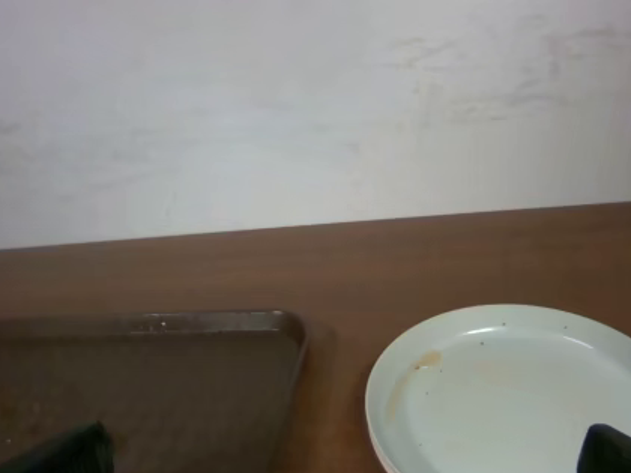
Fingertips to the plate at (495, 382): how far? A rough figure will do. Tell me briefly. 265 mm from the fingertips.
Estimate how much forward motion is left before the fingertips come level with the dark tray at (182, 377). A rough figure will do. Answer in a sentence. I'd say 254 mm.
How far is the dark tray laterally from where the fingertips are? A rough figure will do. Answer in a sentence. It comes to 133 mm left.
